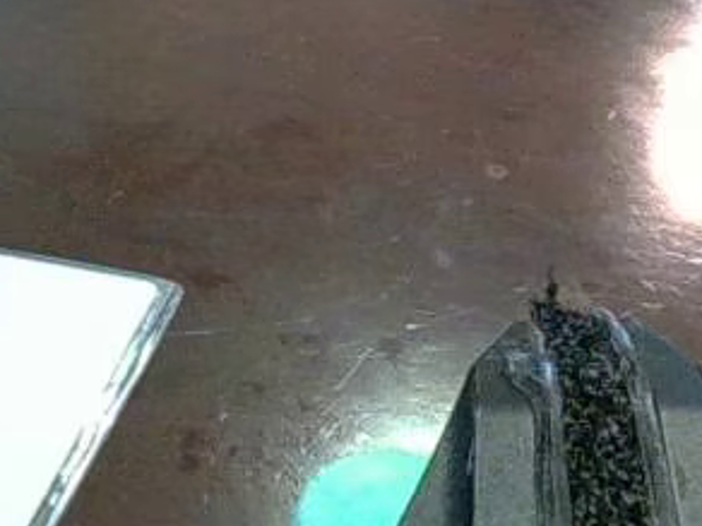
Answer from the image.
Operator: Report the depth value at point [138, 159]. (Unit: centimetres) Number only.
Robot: 26.4
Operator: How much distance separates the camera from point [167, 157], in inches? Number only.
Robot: 10.4
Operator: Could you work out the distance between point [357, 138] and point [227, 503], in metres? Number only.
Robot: 0.121
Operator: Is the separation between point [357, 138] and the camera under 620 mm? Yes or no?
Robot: Yes.
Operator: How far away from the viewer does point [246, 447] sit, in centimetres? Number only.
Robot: 19.4
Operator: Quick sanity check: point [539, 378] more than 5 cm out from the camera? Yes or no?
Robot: Yes.
